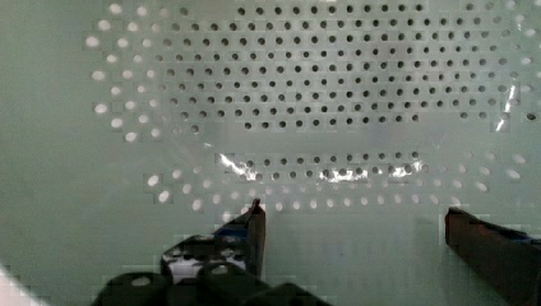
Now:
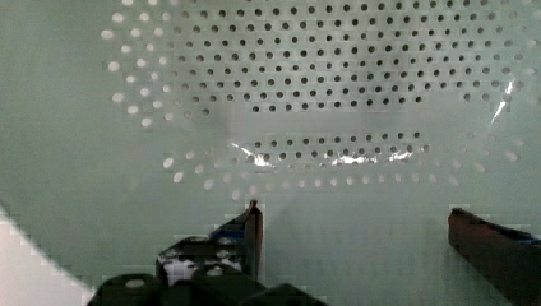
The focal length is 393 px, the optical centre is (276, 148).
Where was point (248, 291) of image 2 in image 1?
on the gripper
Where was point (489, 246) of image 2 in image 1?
on the gripper
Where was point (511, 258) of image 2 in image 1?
on the gripper
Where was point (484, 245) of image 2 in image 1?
on the gripper
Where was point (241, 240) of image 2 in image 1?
on the gripper
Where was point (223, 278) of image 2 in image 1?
on the gripper
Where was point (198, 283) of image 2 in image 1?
on the gripper
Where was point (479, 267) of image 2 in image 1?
on the gripper
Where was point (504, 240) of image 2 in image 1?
on the gripper
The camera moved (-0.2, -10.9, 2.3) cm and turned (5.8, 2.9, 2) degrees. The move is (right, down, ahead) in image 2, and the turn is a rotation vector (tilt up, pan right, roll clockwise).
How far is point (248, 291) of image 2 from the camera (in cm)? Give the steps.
Same point in image 1: it moves with the camera, so can't triangulate
Estimated depth ≈ 9.3 cm
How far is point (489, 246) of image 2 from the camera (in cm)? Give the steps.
Same point in image 1: it moves with the camera, so can't triangulate
Estimated depth ≈ 14.0 cm
